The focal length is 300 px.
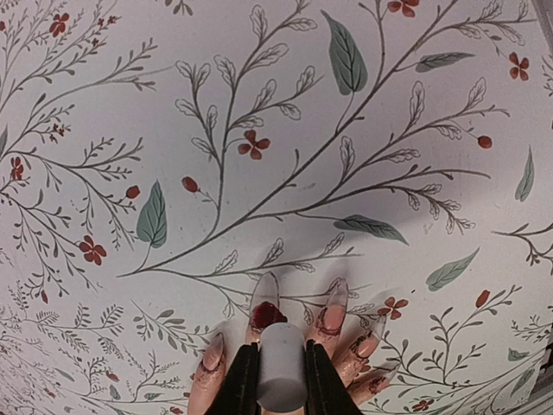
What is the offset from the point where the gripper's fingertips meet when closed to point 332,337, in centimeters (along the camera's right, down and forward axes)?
(2.3, 0.6, 2.7)

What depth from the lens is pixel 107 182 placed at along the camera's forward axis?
128 millimetres

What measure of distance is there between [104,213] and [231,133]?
0.258ft

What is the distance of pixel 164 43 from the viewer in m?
0.106

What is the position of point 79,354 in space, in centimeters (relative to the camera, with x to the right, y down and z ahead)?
(-15.6, 11.7, 17.5)

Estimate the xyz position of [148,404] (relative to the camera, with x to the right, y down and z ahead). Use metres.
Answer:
(-0.104, 0.159, 0.183)

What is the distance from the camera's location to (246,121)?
0.373ft

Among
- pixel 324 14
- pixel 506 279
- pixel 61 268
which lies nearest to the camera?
pixel 324 14

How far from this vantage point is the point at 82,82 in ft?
0.372

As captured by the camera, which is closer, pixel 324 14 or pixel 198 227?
pixel 324 14

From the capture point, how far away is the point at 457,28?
9.2 centimetres

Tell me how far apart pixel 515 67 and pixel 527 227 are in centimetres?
8.0

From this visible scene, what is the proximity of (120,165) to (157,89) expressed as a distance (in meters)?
0.040

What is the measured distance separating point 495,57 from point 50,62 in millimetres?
217

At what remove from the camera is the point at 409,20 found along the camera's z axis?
0.094 metres

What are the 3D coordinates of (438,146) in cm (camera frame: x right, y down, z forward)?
(6.7, -2.5, 10.9)

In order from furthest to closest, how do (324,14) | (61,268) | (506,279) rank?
(61,268), (506,279), (324,14)

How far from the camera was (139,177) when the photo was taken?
4.93 inches

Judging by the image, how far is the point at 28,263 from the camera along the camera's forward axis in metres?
0.153

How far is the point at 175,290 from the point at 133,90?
0.326 ft

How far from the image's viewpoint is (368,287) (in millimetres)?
131

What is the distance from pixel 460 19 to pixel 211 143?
12.0 cm

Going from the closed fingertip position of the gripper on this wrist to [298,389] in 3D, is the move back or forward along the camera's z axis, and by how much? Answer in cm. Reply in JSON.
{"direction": "back", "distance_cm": 2.3}

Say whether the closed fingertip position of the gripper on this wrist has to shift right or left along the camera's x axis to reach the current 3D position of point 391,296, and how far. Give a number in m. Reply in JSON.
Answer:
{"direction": "right", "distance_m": 0.054}

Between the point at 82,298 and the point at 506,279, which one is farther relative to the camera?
the point at 82,298

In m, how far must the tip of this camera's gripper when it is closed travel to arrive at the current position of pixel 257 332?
0.046

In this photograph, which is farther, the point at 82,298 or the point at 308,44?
the point at 82,298
